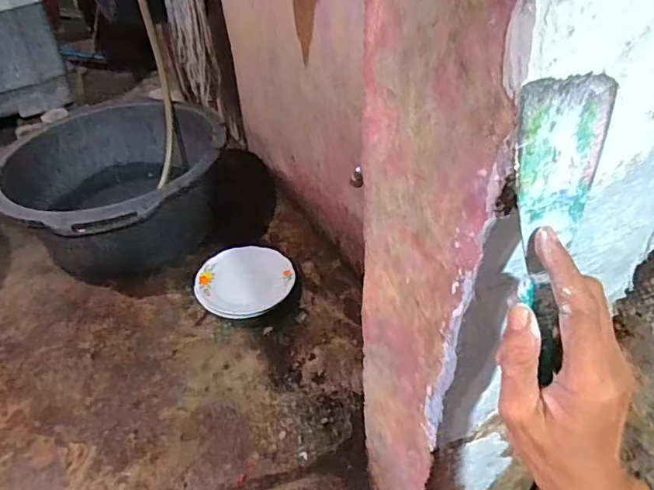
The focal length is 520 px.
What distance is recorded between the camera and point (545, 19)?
232 mm

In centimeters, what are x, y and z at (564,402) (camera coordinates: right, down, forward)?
(12.2, 8.1, 27.5)

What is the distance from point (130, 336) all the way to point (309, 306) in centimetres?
39.3

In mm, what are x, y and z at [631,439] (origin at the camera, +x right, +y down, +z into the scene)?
(299, 192, 527)

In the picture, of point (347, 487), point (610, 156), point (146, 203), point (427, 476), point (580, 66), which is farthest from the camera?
point (146, 203)

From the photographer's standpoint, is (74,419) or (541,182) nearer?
(541,182)

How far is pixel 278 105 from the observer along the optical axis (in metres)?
1.203

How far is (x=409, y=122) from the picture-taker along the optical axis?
0.342 m

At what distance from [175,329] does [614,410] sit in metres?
0.969

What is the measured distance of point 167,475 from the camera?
2.717 ft

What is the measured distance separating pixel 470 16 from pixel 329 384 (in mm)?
800

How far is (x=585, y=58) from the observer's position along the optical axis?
0.248m

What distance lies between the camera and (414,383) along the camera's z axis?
1.581 feet

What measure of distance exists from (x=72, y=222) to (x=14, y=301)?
0.336 m

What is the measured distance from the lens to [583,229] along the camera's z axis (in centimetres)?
34.9

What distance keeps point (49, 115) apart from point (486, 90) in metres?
2.036

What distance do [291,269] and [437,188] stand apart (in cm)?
85.4

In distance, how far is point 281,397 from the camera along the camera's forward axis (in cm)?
95.4

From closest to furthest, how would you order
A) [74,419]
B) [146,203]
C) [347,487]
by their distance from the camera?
[347,487] → [74,419] → [146,203]

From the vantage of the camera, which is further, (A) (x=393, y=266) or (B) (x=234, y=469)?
(B) (x=234, y=469)

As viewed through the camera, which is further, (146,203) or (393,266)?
(146,203)

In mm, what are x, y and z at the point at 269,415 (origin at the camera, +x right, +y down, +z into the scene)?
(-102, 301, 922)

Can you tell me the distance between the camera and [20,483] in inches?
33.15
